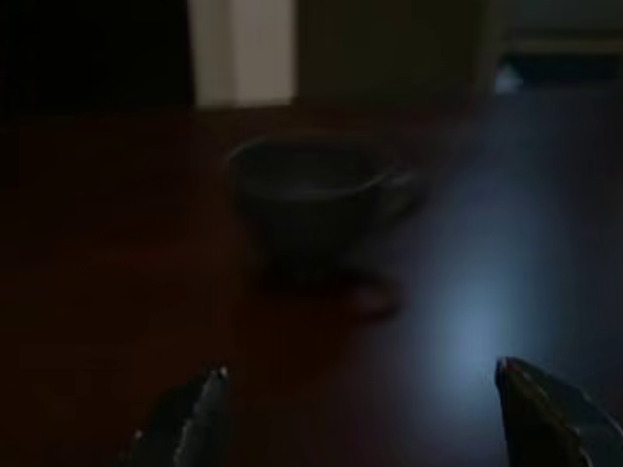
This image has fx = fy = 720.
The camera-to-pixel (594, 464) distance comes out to 3 inches.
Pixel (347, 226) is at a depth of 15 inches.
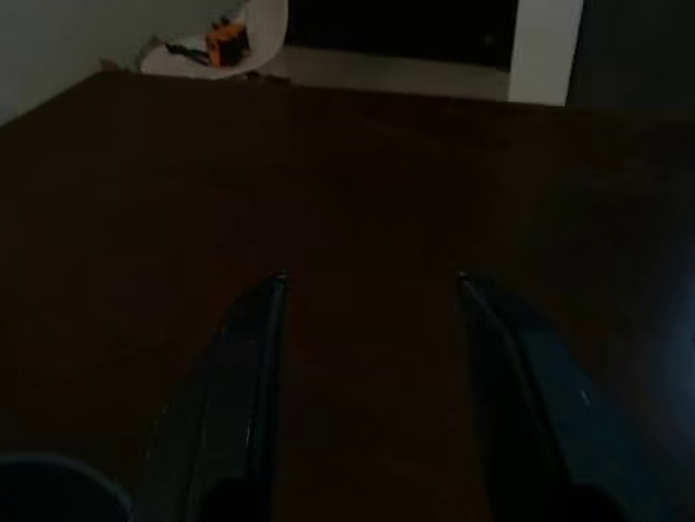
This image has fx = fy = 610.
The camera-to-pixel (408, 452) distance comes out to 10 inches.
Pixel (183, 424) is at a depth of 3 inches.
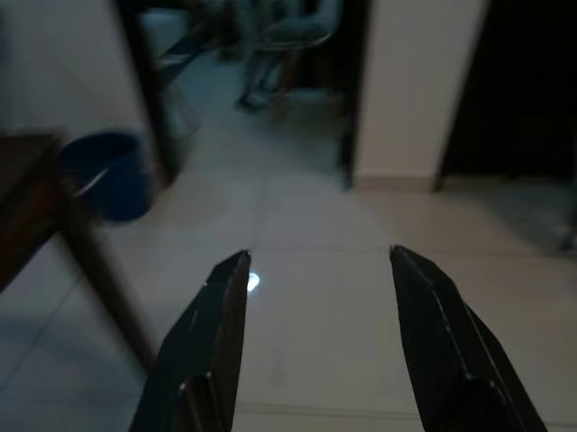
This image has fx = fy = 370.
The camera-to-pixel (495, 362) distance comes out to 3 inches.
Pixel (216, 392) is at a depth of 3 inches.
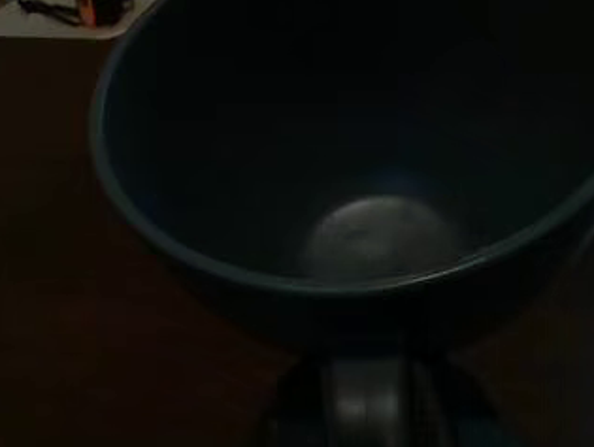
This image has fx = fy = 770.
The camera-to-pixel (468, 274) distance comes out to 3 inches.
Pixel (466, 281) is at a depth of 3 inches.
